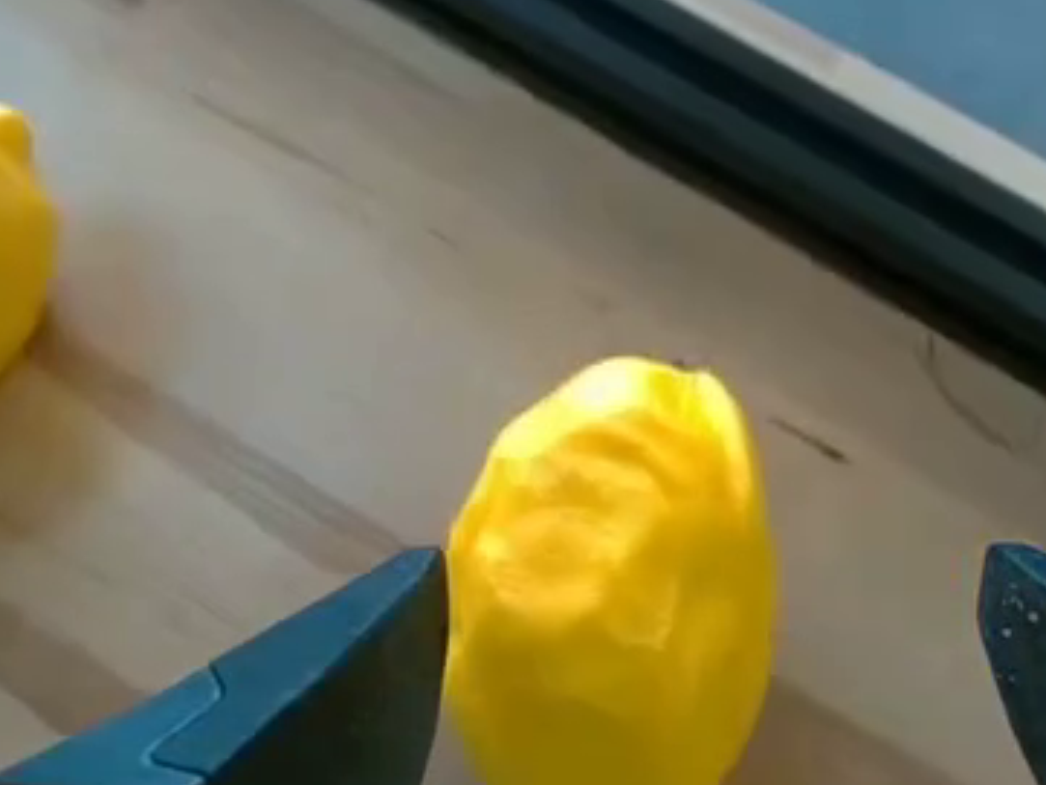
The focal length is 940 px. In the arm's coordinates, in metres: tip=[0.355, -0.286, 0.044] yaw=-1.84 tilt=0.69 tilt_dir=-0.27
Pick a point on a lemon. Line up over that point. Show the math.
Lemon: pixel (612, 598)
Where the gripper would land: (729, 600)
Error right in the picture ≈ -0.015 m
Error up in the picture ≈ 0.000 m
Picture right, in the arm's axes = (cos(yaw), sin(yaw)) = (cos(-1.84), sin(-1.84)) = (-0.266, -0.964)
Picture up, in the arm's axes = (-sin(yaw), cos(yaw)) = (0.964, -0.266)
Move = error right × picture right + error up × picture up = -0.015 × (-0.266, -0.964) + 0.000 × (0.964, -0.266) = (0.004, 0.014) m
New position = tip + move = (0.355, -0.286) + (0.004, 0.014) = (0.359, -0.272) m
Distance to move = √(0.004² + 0.014²) = 0.015 m
Lined up before the move (within 0.02 m)? 0.015 < 0.02, so yes
